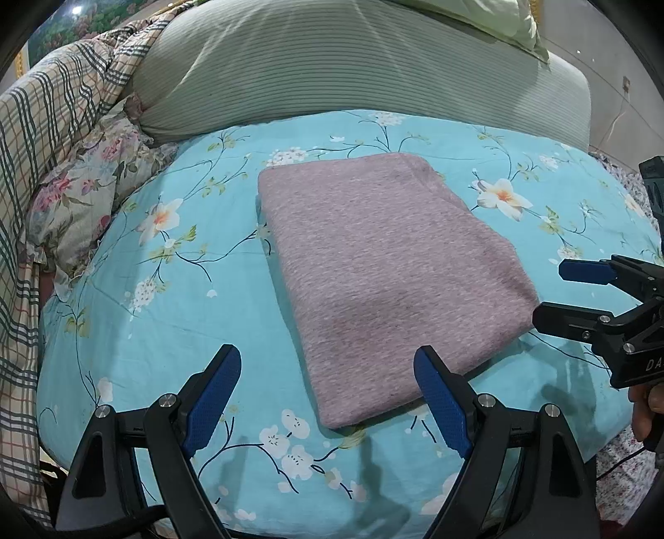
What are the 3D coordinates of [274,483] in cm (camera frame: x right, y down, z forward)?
(-3.9, 15.3, 14.2)

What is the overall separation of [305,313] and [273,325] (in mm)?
52

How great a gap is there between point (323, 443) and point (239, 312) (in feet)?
0.479

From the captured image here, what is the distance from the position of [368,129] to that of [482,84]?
341mm

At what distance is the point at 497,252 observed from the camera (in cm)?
20.9

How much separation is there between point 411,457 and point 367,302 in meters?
0.127

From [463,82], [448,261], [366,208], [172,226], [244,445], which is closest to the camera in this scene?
[244,445]

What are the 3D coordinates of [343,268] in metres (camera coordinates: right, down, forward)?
(0.014, -0.008, 0.210)

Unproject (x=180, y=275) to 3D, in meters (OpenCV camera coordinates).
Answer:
(-0.177, -0.003, 0.275)

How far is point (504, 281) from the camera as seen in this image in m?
0.199

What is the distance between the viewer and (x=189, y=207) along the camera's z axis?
0.355m

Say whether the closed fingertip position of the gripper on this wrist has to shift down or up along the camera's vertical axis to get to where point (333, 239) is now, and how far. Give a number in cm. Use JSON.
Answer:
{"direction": "up", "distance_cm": 7.0}

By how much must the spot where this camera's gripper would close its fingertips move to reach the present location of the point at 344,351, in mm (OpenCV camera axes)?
(13, 18, 48)

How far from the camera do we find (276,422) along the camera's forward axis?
6.86 inches

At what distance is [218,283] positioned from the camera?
26.6 centimetres

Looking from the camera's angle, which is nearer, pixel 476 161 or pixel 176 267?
pixel 176 267

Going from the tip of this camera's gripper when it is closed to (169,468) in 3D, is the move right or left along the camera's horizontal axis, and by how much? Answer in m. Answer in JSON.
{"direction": "left", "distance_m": 0.040}

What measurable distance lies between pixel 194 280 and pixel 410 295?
0.765 feet

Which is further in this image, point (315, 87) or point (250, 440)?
point (315, 87)

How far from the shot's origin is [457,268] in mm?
215

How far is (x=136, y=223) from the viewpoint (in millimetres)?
352

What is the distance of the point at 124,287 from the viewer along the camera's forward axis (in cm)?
27.0

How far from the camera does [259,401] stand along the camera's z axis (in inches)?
7.33

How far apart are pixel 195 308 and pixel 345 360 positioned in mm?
170

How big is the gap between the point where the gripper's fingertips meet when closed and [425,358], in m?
0.052

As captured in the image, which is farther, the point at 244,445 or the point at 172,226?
the point at 172,226

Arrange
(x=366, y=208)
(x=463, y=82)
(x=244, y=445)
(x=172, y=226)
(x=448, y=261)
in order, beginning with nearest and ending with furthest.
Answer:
(x=244, y=445)
(x=448, y=261)
(x=366, y=208)
(x=172, y=226)
(x=463, y=82)
